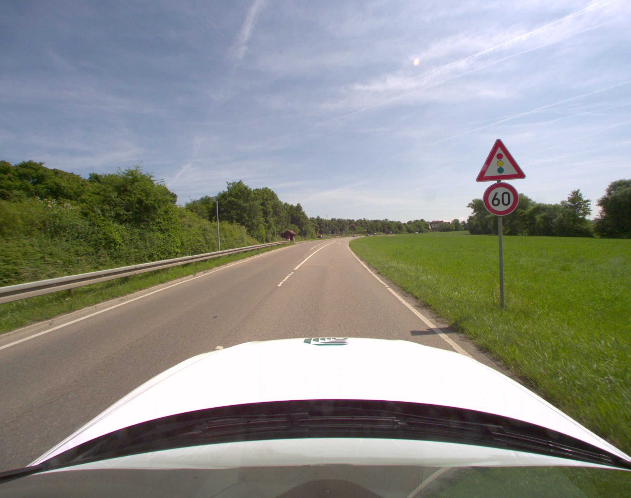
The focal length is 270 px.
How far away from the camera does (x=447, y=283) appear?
24.0 feet

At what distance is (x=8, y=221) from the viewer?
10181mm

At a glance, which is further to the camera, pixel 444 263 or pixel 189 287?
pixel 444 263

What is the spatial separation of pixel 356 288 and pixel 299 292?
1.67 meters

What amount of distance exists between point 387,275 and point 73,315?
859 cm

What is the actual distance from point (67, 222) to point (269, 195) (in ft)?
152

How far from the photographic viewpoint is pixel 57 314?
5702 millimetres

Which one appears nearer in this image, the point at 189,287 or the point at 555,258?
the point at 189,287

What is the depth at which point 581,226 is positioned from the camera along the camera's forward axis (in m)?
74.5

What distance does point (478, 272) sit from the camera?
9.18 meters

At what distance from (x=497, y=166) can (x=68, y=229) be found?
52.1 ft

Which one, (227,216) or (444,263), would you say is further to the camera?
(227,216)

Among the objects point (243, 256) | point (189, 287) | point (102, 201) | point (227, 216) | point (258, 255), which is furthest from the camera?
point (227, 216)

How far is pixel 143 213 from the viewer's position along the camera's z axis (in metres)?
16.2

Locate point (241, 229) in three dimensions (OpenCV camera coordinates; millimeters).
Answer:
(-9496, -2564, 35025)

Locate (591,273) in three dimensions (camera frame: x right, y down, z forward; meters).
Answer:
(8.37, 0.73, 8.05)

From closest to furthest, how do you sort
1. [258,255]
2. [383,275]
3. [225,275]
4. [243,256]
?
[383,275]
[225,275]
[243,256]
[258,255]

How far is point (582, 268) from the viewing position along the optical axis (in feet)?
29.8

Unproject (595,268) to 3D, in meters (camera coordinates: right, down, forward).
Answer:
(9.53, 0.67, 9.04)

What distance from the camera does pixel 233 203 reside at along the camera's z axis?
42.2m

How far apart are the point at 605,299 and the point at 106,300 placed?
1120 cm

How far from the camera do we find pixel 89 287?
24.6 feet

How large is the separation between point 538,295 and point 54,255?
16.2m
